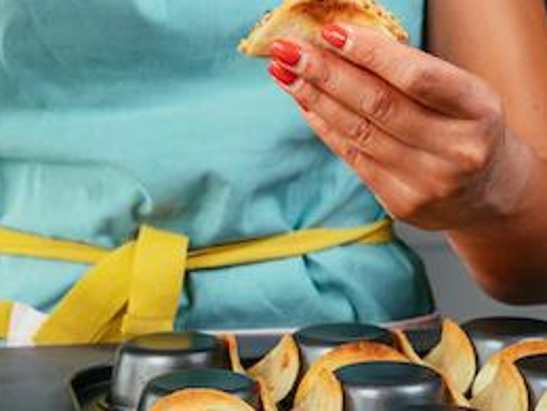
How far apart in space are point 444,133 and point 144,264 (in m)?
0.31

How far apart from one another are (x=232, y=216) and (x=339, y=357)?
39 cm

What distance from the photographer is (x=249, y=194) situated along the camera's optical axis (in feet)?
4.65

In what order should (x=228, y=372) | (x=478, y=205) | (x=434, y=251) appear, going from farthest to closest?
(x=434, y=251) → (x=478, y=205) → (x=228, y=372)

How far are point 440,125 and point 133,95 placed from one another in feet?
1.37

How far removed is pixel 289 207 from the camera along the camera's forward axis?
145cm

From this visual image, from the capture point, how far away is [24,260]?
55.6 inches

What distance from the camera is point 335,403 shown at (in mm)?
969

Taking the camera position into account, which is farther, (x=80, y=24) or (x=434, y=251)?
(x=434, y=251)

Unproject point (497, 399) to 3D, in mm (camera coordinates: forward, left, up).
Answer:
(1020, -118, -103)

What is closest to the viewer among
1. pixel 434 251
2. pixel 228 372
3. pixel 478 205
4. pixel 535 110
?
pixel 228 372

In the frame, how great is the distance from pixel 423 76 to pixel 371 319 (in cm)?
44

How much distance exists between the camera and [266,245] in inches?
55.7

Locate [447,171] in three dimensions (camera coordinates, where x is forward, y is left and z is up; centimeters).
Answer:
(112, -10, 2)

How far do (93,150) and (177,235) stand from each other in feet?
0.36

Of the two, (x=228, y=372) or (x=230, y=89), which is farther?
(x=230, y=89)

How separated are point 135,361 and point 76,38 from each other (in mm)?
450

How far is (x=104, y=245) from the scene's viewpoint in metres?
1.41

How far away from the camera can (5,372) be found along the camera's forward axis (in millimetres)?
1155

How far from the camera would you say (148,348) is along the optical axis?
1058 millimetres

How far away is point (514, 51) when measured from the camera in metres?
1.48

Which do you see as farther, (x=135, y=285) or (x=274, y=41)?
(x=135, y=285)

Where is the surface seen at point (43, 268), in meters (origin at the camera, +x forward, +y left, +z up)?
(1.40, 0.17, -0.05)
